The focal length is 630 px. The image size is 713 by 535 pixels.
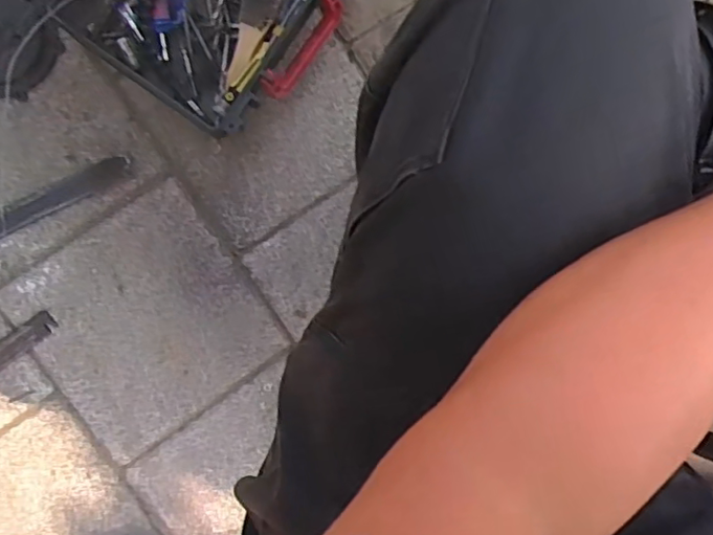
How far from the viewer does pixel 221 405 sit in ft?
2.42

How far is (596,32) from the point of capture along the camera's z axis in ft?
0.87

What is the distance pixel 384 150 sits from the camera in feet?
1.01

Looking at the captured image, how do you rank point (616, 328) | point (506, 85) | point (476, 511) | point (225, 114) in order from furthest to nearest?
point (225, 114)
point (506, 85)
point (616, 328)
point (476, 511)

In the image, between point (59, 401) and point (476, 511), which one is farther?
point (59, 401)

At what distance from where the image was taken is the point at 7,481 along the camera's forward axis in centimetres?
70.5

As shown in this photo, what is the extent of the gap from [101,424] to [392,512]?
59.7 centimetres

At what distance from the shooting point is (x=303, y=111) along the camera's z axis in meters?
0.74

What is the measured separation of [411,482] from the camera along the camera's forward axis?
0.22 m

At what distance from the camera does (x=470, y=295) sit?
0.27 m

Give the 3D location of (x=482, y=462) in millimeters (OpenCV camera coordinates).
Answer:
(42, 65, 210)

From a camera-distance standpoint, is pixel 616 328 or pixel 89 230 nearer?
pixel 616 328

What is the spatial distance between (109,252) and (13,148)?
15.6cm

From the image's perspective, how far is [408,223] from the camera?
0.28 m

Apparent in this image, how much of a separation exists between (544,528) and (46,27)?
0.70m

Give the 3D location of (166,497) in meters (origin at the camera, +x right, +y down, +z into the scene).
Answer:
(-0.224, 0.273, 0.734)

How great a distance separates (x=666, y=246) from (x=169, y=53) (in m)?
0.59

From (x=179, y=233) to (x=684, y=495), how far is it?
1.821 feet

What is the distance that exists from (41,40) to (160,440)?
0.47 m

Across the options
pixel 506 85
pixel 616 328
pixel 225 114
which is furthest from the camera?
pixel 225 114

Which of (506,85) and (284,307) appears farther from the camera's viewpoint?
(284,307)

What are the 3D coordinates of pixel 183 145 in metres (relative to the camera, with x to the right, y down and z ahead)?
(-0.201, -0.142, 0.721)

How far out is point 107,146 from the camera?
0.70m
